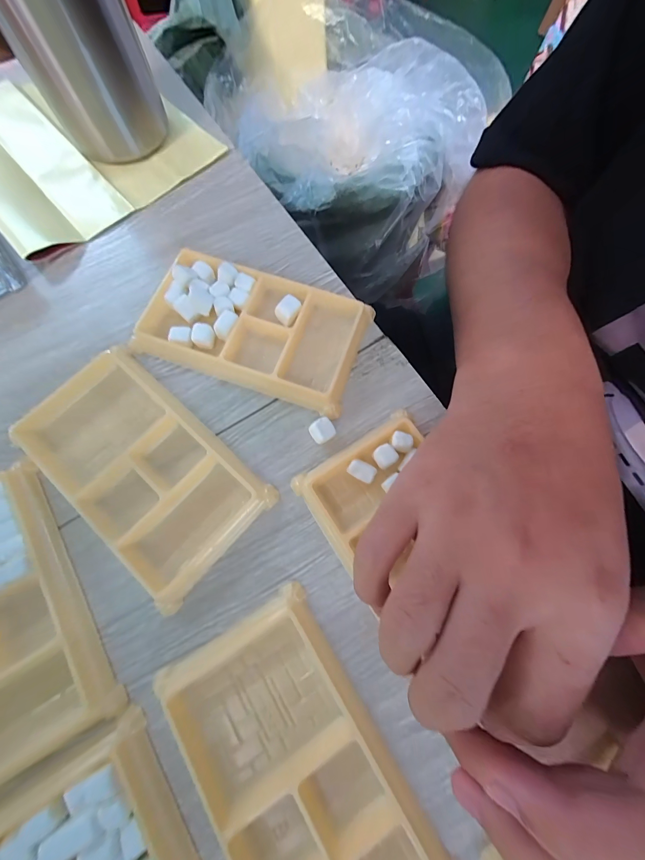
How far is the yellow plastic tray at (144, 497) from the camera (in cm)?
17.0
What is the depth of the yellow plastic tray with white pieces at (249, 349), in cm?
19.3
